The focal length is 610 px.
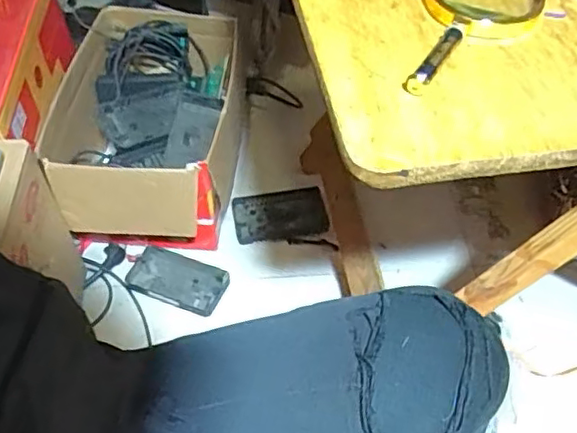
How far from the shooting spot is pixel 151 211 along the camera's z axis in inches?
35.39

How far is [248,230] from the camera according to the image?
1033mm

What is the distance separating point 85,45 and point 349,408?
907 millimetres

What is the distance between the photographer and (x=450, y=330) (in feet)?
1.29

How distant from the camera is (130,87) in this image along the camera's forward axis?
1069mm

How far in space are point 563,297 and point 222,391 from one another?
768 millimetres

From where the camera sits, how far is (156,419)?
12.64 inches

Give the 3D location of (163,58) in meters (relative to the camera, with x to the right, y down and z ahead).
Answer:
(-0.218, -0.274, 1.103)

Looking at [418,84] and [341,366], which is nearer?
[341,366]

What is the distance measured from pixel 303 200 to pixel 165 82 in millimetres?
311

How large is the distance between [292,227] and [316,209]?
61 millimetres

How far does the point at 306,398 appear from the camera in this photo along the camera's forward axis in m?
0.36

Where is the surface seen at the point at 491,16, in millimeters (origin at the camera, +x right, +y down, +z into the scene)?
(151, -147, 461)

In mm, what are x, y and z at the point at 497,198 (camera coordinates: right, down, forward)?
(382, -30, 1106)

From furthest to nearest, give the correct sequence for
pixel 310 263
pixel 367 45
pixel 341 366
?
1. pixel 310 263
2. pixel 367 45
3. pixel 341 366

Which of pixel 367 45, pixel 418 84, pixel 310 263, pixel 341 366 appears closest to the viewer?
pixel 341 366

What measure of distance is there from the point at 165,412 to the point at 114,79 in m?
0.82

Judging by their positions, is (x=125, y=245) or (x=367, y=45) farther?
(x=125, y=245)

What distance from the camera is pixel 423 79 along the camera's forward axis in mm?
419

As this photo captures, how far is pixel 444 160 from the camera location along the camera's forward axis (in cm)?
38.4

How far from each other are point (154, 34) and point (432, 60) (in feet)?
2.54

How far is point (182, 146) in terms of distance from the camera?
0.99 m

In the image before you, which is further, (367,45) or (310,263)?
(310,263)
